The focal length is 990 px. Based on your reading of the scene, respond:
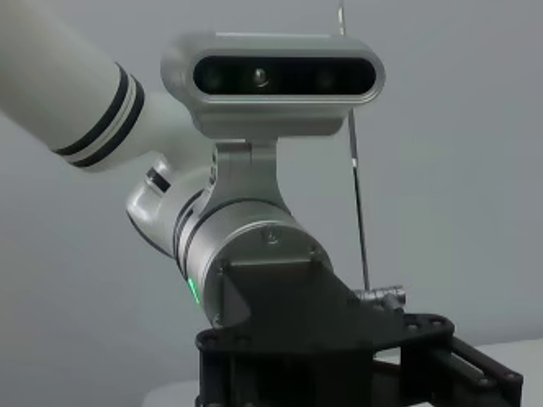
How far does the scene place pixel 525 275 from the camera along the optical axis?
0.841 m

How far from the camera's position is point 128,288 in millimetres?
820

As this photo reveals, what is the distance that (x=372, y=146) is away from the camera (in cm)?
82.2

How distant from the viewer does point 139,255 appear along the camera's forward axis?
81.8 cm

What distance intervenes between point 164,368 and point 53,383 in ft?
0.299

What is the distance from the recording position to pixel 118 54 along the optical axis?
80.0cm

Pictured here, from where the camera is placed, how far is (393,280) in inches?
32.93

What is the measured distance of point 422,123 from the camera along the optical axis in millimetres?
821

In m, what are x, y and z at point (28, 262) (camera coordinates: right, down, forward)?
(-0.197, 0.048, 0.813)

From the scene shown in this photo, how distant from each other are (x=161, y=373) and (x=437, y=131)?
1.006 feet

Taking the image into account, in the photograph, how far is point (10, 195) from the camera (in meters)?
0.806

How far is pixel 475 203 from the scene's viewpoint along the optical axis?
832mm

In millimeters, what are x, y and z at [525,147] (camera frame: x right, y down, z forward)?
(214, -47, 828)

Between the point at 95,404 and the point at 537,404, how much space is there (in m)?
0.363

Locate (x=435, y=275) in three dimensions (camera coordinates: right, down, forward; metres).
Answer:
(0.140, 0.061, 0.838)

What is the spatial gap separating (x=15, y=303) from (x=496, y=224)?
15.91 inches

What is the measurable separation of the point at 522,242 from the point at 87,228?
36.4 centimetres

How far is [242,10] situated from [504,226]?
28.4 centimetres
